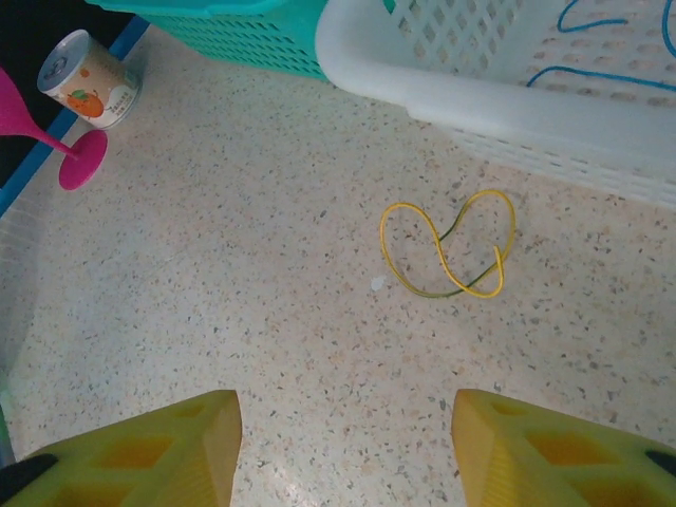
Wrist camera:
lens-to-pixel (370, 218) distance (inches):
9.9
depth to the speckled tabletop @ (212, 297) (inches):
11.3
viewer distance to the white basket @ (475, 95) (inches):
4.8
pixel (504, 204) camera distance (inches):
8.5
